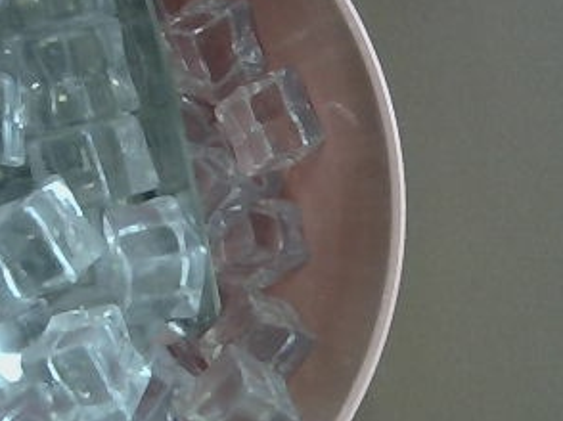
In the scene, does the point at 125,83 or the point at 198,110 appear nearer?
the point at 125,83

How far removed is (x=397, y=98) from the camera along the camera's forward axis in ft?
1.007

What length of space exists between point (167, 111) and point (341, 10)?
48 millimetres

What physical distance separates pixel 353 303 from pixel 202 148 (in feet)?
0.206

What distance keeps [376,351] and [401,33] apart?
13.6 centimetres

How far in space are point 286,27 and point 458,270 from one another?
0.375ft

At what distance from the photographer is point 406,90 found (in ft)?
1.007

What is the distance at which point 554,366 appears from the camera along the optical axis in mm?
312

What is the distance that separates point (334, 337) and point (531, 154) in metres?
0.118

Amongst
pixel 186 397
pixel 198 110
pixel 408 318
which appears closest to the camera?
pixel 186 397

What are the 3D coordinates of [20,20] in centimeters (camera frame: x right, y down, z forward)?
(-6.4, -4.7, 21.2)

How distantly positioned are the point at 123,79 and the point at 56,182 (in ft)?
0.099

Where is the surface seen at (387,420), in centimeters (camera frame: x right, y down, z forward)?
(3.6, 7.2, 30.8)

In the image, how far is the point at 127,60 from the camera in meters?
0.215

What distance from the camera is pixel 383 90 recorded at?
0.209 metres

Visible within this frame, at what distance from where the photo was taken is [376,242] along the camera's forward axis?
22.0 centimetres

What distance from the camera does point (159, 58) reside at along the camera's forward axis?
0.689 feet

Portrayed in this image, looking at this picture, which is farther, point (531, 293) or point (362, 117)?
point (531, 293)

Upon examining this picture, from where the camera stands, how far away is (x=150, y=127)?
216 millimetres

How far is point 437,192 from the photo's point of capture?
0.308 meters

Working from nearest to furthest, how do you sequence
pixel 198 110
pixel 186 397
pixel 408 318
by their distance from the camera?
pixel 186 397, pixel 198 110, pixel 408 318

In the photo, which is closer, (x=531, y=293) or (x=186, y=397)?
(x=186, y=397)

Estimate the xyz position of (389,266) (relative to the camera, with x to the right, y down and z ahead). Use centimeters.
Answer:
(2.5, 1.3, 21.1)
